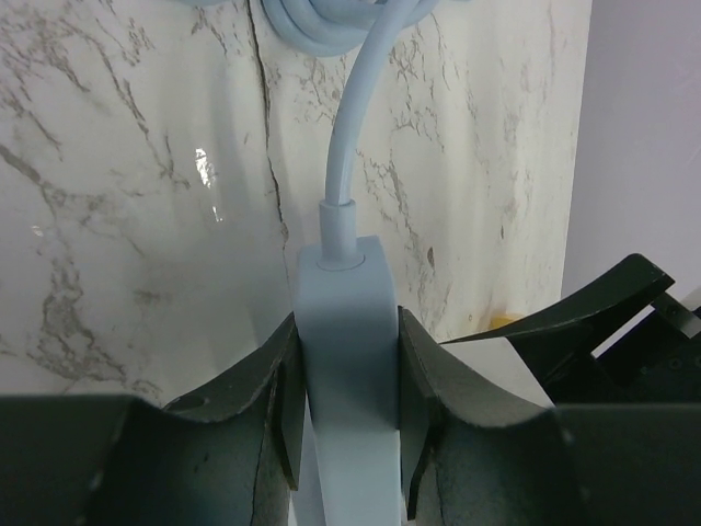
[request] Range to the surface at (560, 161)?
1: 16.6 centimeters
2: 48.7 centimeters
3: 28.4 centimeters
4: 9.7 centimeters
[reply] 2
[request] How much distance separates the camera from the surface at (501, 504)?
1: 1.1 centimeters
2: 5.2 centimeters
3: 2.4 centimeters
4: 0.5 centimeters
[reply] 2
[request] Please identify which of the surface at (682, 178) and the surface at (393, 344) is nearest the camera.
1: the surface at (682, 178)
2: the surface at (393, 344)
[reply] 2
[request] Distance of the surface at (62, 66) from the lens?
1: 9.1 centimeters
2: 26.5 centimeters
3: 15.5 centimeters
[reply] 1
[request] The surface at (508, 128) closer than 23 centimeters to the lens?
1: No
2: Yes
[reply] 1
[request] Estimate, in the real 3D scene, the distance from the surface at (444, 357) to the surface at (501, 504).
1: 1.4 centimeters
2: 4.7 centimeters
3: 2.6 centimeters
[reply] 2
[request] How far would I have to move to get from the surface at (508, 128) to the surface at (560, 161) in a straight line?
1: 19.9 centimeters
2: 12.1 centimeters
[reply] 1
